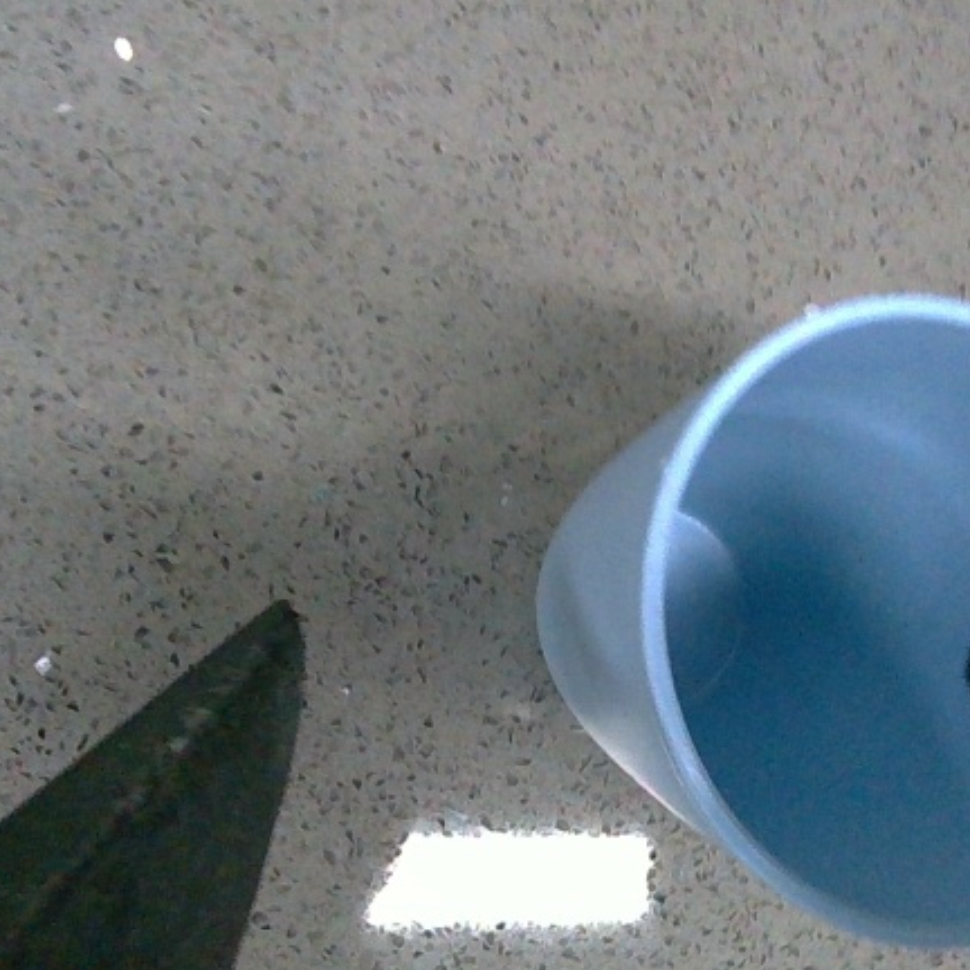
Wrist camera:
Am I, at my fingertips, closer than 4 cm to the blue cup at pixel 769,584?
no
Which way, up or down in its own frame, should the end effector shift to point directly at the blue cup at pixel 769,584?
down
